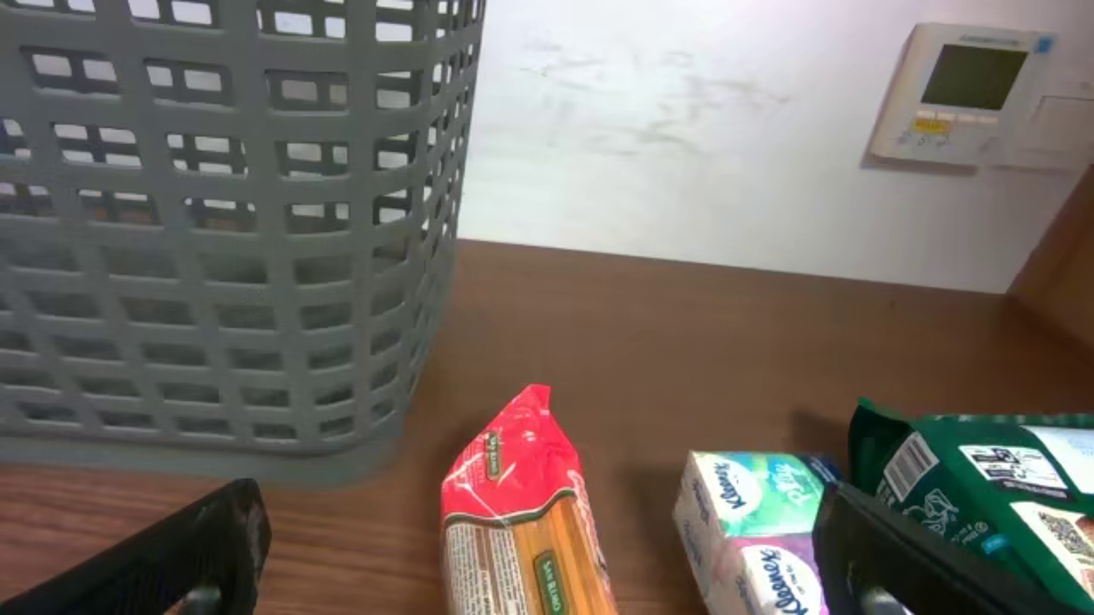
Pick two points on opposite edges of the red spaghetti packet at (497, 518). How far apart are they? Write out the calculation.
True size ≈ 6.7 cm
Edges: (441, 532), (587, 496)
Size in the image = √((587 - 441)² + (532 - 496)²) = 150 px
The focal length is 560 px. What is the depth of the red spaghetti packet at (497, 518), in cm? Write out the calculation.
Distance from the camera = focal length · true size / size in the image = 560 · 6.7 / 150 = 25.0 cm
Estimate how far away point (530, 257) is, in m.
0.596
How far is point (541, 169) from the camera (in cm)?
58.6
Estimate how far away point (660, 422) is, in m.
0.377
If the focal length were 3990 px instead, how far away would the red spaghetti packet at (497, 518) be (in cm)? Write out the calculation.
Distance from the camera = focal length · true size / size in the image = 3990 · 6.7 / 150 = 178.2 cm
